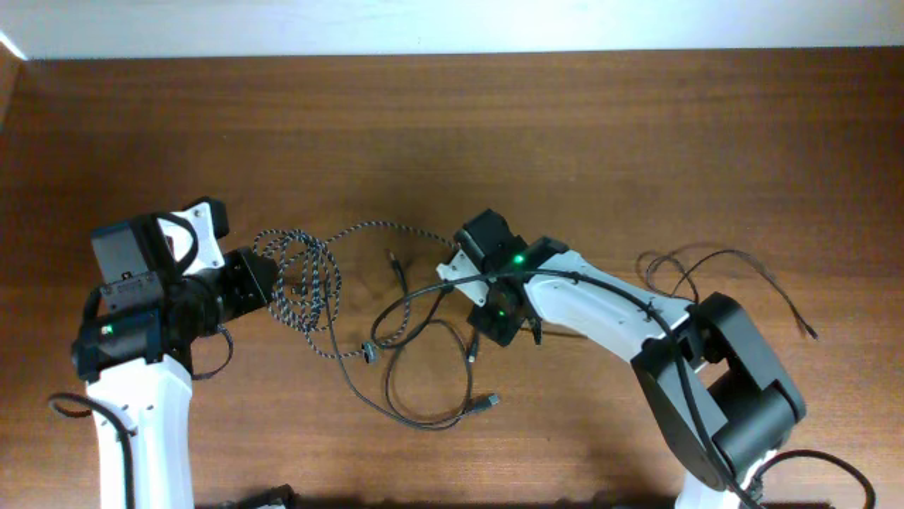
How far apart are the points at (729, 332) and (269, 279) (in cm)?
49.0
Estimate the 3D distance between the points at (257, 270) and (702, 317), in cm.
49.4
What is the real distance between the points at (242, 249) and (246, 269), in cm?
2.1
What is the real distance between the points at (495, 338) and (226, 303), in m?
0.34
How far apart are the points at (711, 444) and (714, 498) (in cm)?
13.6
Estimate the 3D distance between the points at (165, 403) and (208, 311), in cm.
15.5
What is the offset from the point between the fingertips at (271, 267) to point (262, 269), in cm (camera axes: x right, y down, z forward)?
-0.9, 0.1, -1.0
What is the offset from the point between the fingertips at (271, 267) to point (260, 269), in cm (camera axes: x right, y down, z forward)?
-1.0, 0.1, -1.2
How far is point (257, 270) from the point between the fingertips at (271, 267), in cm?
2.0
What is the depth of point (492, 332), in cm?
82.5
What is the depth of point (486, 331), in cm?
82.4
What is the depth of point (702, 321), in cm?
50.5
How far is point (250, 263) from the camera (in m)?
0.66
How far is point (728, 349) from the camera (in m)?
0.52
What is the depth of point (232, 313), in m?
0.67
